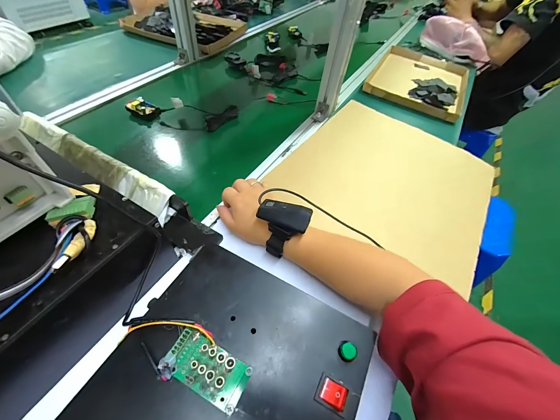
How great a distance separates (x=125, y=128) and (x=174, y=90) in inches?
7.23

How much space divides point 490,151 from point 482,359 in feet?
8.396

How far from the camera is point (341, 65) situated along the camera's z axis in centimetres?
53.6

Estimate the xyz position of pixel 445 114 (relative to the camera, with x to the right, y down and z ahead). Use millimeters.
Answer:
(439, -255, 674)

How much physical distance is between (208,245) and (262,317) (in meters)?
0.114

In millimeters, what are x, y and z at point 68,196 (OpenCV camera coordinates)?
(-221, -14, 266)

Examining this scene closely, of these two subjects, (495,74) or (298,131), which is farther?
(495,74)

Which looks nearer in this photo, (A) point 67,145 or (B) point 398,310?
(B) point 398,310

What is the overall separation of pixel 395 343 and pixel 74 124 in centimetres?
81.0

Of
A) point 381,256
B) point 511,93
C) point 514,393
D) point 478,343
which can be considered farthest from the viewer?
point 511,93

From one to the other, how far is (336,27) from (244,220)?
42.5 cm

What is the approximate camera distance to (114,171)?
15.70 inches

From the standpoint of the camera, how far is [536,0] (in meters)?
0.887

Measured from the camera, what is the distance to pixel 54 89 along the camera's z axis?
0.681 meters

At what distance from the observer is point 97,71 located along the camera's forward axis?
2.486ft

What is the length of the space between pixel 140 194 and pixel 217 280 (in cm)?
19.8

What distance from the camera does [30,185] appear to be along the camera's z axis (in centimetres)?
24.9

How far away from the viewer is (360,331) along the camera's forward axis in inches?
10.76

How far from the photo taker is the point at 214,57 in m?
0.785

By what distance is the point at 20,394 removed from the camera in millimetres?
233

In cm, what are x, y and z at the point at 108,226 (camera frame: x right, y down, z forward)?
(-18.4, 1.8, 27.3)

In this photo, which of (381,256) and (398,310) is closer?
(398,310)

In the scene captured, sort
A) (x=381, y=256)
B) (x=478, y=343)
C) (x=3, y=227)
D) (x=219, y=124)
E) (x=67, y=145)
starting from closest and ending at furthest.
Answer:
1. (x=478, y=343)
2. (x=3, y=227)
3. (x=381, y=256)
4. (x=67, y=145)
5. (x=219, y=124)
